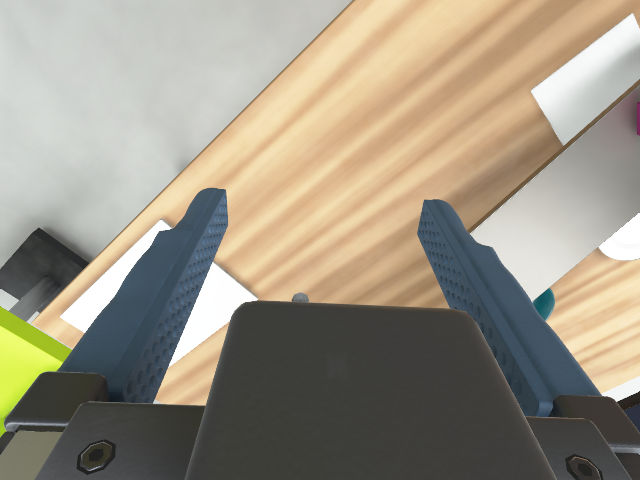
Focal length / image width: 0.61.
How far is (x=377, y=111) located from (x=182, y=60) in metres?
0.878

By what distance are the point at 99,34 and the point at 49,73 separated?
0.204 metres

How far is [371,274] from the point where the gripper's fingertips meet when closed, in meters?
0.494

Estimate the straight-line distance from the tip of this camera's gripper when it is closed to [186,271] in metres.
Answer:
0.071

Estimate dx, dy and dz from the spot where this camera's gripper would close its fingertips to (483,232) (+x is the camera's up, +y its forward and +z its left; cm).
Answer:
(-0.4, 25.1, -17.0)

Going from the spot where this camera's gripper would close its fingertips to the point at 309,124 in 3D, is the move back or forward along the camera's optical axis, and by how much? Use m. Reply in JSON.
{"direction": "forward", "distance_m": 0.362}

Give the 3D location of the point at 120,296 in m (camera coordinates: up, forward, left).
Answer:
(-0.014, 0.099, 0.050)

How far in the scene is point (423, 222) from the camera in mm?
162

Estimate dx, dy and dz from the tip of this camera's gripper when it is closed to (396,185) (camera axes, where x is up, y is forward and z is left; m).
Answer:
(0.066, 0.405, -0.108)

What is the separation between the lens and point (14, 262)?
1393 millimetres

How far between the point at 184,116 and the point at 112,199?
1.340 feet

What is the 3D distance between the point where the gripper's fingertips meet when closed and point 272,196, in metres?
0.422

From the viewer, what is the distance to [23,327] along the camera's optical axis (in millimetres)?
1083

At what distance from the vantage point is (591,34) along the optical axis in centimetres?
47.9

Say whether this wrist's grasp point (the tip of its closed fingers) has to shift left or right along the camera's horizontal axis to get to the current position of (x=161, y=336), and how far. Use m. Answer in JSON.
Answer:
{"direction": "left", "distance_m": 0.040}

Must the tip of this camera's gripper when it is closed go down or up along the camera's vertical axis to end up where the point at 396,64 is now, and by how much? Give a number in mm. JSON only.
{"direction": "up", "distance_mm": 205}

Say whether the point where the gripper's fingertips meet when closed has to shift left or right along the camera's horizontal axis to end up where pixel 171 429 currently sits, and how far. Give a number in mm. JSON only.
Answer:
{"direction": "left", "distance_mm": 23}

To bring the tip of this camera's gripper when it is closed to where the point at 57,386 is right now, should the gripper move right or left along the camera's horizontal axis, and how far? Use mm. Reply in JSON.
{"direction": "left", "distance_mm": 49}

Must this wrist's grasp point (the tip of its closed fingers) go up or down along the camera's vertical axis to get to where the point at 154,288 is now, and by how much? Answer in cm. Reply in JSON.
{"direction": "down", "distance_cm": 2.4}

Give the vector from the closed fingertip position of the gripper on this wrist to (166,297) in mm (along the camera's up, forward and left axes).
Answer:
(-26, -68, 40)
